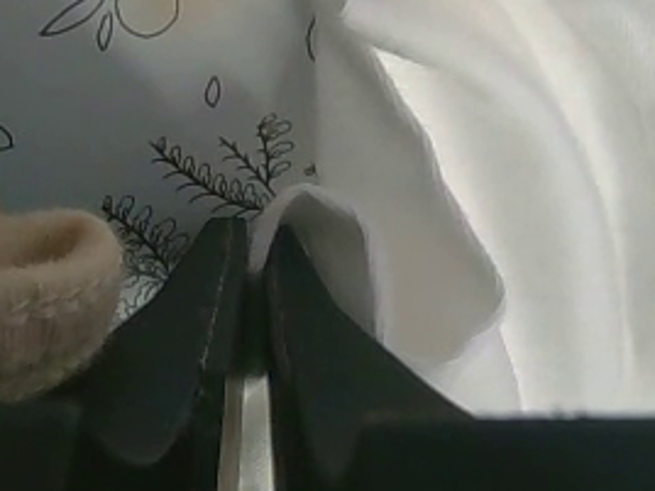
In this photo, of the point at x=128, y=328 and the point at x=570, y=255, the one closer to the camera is the point at x=128, y=328.
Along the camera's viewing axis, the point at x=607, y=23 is 141 millimetres out.
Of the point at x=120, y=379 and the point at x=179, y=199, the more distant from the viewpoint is the point at x=179, y=199.
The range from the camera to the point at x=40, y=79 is 126 millimetres.
